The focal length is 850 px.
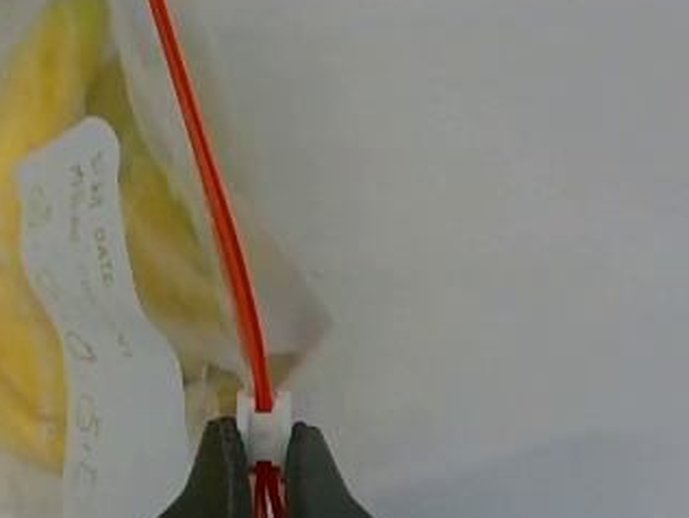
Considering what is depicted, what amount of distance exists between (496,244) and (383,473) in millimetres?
138

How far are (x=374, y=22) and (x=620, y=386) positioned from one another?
0.237m

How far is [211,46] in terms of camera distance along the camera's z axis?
0.431 metres

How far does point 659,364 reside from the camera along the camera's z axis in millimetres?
484

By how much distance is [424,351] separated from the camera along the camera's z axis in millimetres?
434

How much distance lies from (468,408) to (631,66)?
0.236m

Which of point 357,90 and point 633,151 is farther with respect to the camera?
point 633,151

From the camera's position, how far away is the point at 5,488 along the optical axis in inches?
13.44

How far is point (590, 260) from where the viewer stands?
484 mm

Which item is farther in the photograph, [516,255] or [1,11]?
[516,255]

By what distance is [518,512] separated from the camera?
0.432m

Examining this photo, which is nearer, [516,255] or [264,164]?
[264,164]

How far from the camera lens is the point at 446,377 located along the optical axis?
43.5 cm

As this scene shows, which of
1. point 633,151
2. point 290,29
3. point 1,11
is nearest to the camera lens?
point 1,11

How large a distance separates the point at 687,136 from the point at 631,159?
0.047 meters

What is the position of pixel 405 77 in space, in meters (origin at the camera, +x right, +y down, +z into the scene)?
(0.032, -0.096, 0.469)

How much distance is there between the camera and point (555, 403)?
45.5 cm

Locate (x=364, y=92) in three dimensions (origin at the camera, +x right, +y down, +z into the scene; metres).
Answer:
(0.009, -0.086, 0.457)

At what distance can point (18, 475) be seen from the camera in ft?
1.110

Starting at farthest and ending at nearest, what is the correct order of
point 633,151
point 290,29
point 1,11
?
point 633,151 → point 290,29 → point 1,11

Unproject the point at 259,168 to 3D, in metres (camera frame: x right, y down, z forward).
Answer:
(-0.043, -0.044, 0.425)

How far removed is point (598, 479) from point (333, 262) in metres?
0.184
